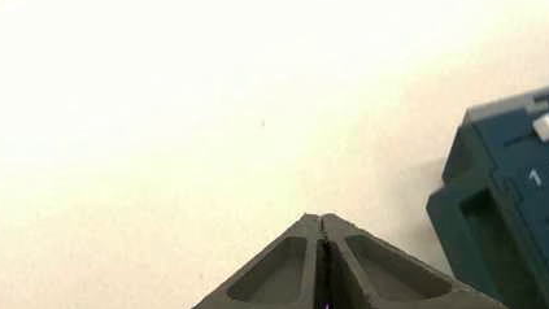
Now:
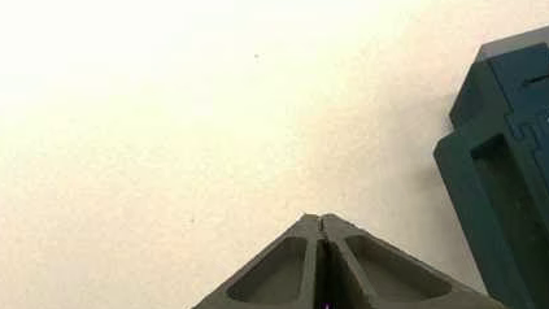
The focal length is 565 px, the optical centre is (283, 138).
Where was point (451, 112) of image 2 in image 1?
[442, 173]
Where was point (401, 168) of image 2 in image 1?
[397, 225]
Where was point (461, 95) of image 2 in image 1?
[450, 155]
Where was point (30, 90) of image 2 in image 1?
[52, 153]
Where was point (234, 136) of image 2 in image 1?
[241, 196]
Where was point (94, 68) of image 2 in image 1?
[112, 133]
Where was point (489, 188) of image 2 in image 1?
[479, 239]
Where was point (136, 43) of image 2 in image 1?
[152, 111]
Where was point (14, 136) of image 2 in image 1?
[36, 195]
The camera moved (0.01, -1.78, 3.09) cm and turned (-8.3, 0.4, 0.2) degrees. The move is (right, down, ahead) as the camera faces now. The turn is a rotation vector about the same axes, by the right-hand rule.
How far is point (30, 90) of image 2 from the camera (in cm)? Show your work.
Match in image 1: (52, 153)
Lens distortion: small
Corrected for the turn = (52, 153) rotated by (8.3, -0.4, -0.2) degrees = (46, 72)
Shift in y = 72 - 90 = -18 px
Pixels from centre = 72 - 138 = -66 px
Depth = (focal length × move down - pixels from centre × move ahead) / shift = (565 × (-1.78) - (-66) × 3.09) / (-18) = (-1005.7 - (-203.94)) / (-18) = -801.76 / (-18) = 44.5 cm
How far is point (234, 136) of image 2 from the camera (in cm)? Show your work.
Match in image 1: (241, 196)
Lens distortion: small
Corrected for the turn = (241, 196) rotated by (8.3, -0.4, -0.2) degrees = (237, 114)
Shift in y = 114 - 136 = -22 px
Pixels from centre = 114 - 138 = -24 px
Depth = (focal length × move down - pixels from centre × move ahead) / shift = (565 × (-1.78) - (-24) × 3.09) / (-22) = (-1005.7 - (-74.16)) / (-22) = -931.54 / (-22) = 42.3 cm
